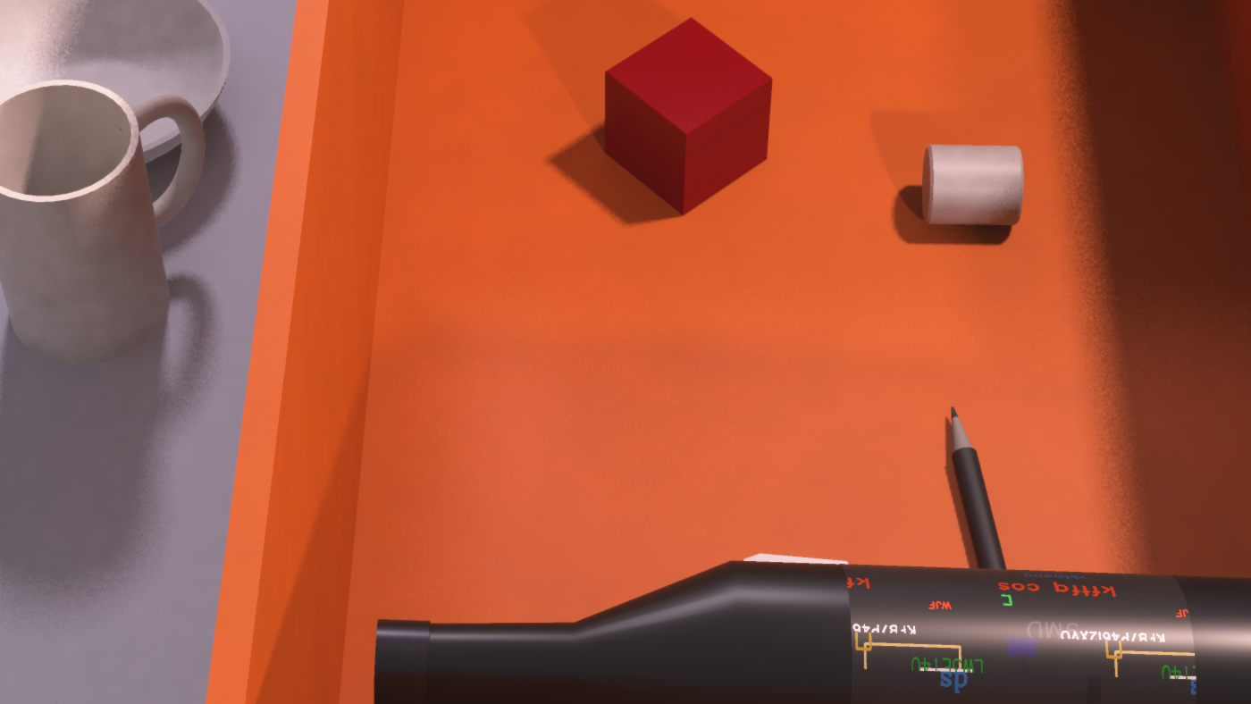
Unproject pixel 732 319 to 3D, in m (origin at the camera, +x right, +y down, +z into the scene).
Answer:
(0.045, -0.014, 1.139)

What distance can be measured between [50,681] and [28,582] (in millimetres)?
48

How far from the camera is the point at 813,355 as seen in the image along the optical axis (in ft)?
3.699

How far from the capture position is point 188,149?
113.5 cm

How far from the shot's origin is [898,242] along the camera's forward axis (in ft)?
3.832

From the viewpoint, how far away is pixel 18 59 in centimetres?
122.4

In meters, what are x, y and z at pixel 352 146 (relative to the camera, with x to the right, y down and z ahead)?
(-0.105, -0.079, 1.036)

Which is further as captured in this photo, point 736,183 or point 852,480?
point 736,183

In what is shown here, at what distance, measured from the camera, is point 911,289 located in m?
1.151

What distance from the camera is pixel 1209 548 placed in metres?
1.066

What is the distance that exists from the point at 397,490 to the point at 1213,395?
1.112 feet

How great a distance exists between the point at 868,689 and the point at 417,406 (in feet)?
1.037

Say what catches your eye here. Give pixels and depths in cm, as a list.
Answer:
- cylinder [972, 185]: 115.0 cm

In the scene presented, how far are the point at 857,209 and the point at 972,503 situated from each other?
6.72 inches

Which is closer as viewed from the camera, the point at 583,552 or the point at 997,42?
the point at 583,552

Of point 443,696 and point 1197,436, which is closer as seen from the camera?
point 443,696

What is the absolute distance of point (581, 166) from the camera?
1.195 m

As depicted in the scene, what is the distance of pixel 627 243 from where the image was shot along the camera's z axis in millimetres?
1166
